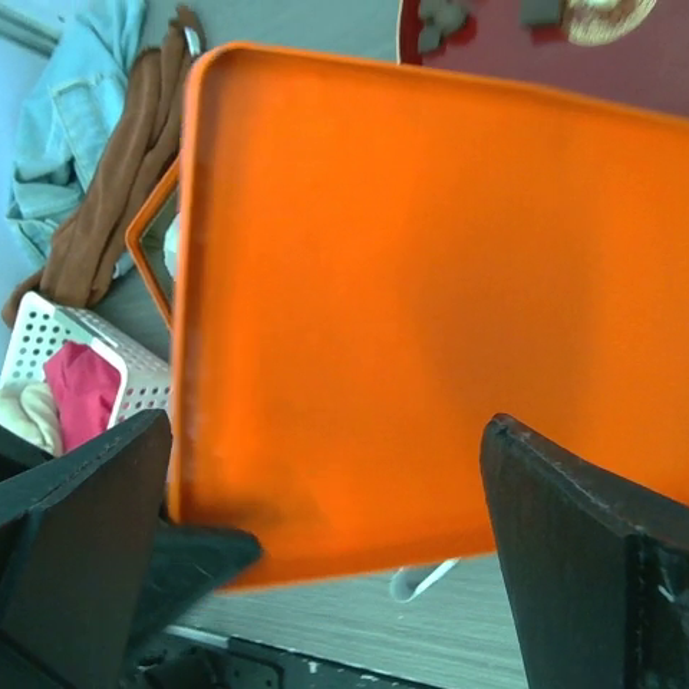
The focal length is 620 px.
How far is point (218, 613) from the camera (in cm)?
60.6
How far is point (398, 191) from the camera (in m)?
0.217
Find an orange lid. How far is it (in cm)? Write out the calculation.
Location: (477, 247)
Endpoints: (458, 554), (514, 83)
Apparent span = sqrt((514 - 458)^2 + (554 - 83)^2) = 474 px
Actual span: about 18.8 cm
Depth = focal length * actual span / apparent span = 620 * 18.8 / 474 = 24.6 cm
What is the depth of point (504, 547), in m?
0.130
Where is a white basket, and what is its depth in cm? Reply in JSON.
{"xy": [50, 323], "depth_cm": 69.8}
